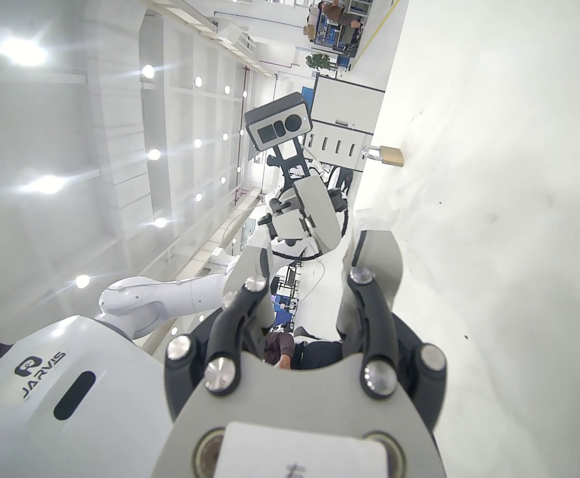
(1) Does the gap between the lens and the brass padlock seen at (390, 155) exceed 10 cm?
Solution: yes
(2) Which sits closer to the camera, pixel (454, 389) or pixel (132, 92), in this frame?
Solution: Pixel (454, 389) is closer to the camera.
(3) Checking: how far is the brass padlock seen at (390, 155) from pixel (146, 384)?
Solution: Around 55.8 cm, point to point.
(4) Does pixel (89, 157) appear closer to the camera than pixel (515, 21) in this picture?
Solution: no
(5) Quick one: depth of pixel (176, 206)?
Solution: 481.0 cm from the camera.
